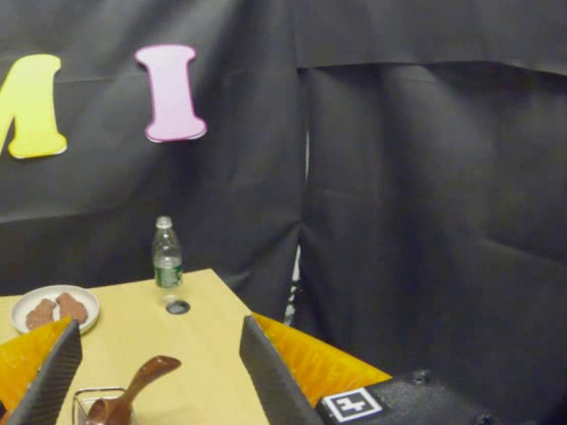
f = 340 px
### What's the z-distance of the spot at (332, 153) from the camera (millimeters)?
The depth is 1007 millimeters.

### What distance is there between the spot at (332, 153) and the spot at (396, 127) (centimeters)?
Just about 24.4 centimeters.

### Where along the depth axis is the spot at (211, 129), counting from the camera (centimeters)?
Looks like 90.1 centimeters.

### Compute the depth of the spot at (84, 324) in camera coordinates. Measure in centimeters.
It's roughly 52.5 centimeters from the lens.

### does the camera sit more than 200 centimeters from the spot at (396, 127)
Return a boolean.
false

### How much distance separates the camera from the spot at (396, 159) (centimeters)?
Roughly 85.3 centimeters.

